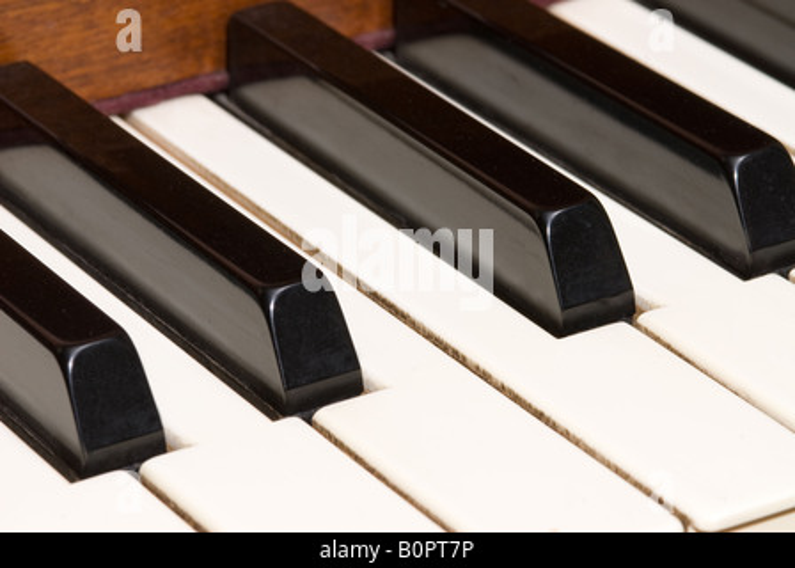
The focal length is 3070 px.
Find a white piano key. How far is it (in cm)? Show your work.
Pixel: (487, 464)
Endpoints: (323, 410), (678, 528)
Size in the image = sqrt((678 - 323)^2 + (528 - 410)^2) = 374 px
True size: about 4.0 cm
Depth = focal length * true size / size in the image = 3070 * 4.0 / 374 = 32.8 cm
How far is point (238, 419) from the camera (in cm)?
33.5
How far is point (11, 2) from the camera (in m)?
0.384
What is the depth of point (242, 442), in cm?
33.0
